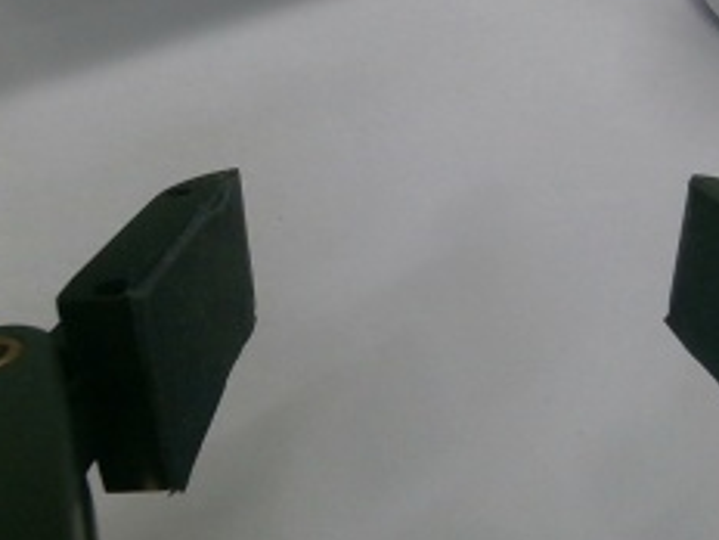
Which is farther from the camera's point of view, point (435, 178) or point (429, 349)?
point (435, 178)

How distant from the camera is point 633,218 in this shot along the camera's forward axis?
182mm

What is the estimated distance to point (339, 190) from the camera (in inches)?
6.92

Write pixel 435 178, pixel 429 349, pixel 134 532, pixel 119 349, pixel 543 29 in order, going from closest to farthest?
pixel 119 349 → pixel 134 532 → pixel 429 349 → pixel 435 178 → pixel 543 29

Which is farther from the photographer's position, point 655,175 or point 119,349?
point 655,175

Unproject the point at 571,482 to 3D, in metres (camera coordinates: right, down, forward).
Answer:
(0.048, 0.047, 0.149)

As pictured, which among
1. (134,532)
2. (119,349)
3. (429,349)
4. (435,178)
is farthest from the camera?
(435,178)

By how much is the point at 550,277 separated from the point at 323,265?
2.29 inches

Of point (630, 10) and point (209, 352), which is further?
point (630, 10)

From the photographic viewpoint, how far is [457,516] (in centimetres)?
14.3

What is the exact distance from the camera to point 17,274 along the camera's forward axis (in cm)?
15.6

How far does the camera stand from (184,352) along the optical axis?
85 millimetres

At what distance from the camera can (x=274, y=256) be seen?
0.165 meters

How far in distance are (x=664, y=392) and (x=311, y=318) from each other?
88 mm

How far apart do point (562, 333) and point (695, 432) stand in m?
0.039

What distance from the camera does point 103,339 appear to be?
2.98 inches

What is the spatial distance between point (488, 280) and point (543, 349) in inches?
0.86

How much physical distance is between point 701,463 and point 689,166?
3.48 inches

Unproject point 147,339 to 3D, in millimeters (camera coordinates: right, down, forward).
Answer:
(-23, 7, 76)

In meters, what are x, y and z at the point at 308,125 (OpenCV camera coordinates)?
(-0.014, -0.039, 0.184)

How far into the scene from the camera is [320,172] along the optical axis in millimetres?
178

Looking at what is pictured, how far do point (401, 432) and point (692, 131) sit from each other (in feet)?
0.436

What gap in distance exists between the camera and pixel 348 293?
16.3cm
